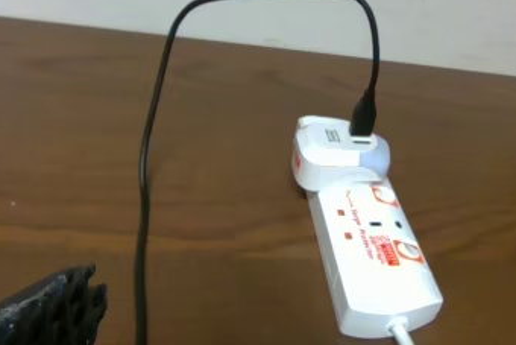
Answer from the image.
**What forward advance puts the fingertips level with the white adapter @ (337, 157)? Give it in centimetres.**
22.7

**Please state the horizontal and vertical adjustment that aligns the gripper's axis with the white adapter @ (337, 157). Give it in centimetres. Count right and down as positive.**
(0.5, 8.6)

